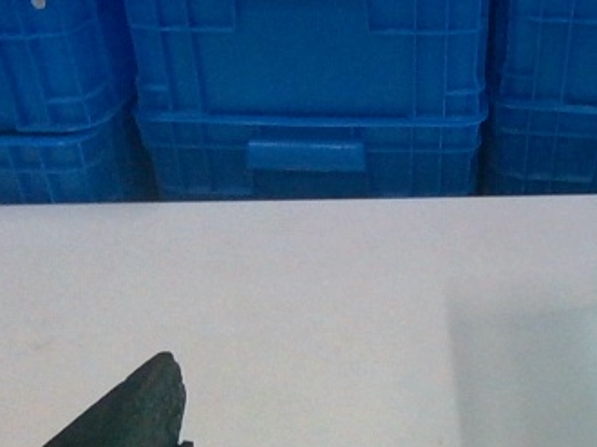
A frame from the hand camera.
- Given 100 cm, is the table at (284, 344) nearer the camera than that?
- yes
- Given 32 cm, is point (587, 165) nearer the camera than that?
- no
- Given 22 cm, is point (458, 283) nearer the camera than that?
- no
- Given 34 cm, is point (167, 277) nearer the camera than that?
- no
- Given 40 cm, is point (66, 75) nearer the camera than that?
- no
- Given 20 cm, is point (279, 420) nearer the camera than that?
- no
